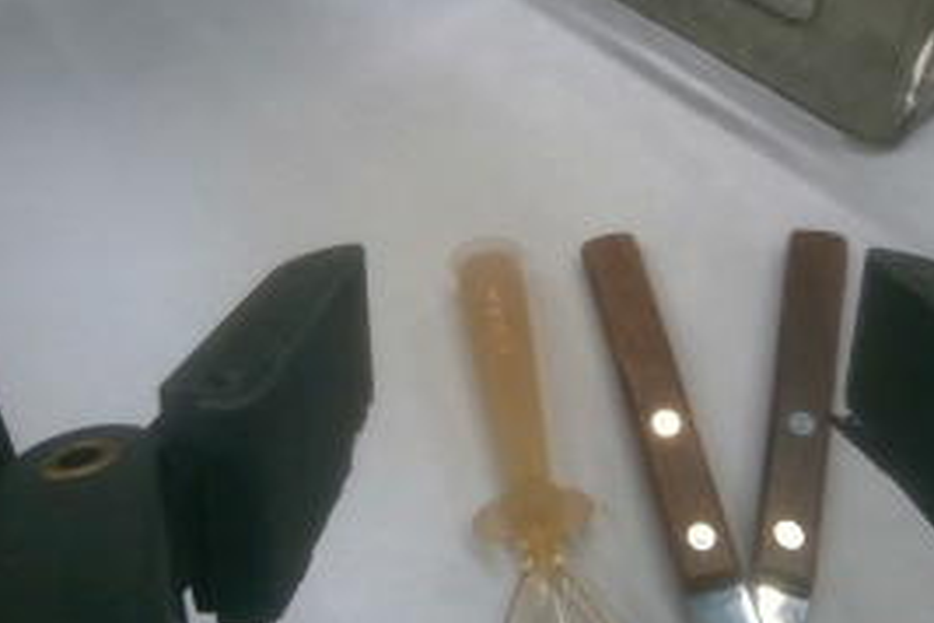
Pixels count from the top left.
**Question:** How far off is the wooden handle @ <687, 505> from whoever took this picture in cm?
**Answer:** 16.9 centimetres.

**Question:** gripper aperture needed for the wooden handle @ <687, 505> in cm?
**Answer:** 1.4 centimetres.

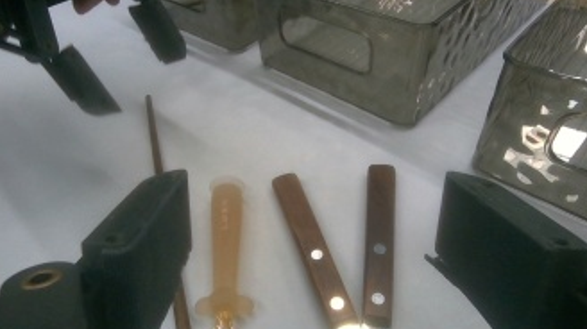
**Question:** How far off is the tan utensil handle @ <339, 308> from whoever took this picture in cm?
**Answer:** 17.6 centimetres.

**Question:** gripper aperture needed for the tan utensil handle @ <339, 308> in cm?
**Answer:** 1.5 centimetres.

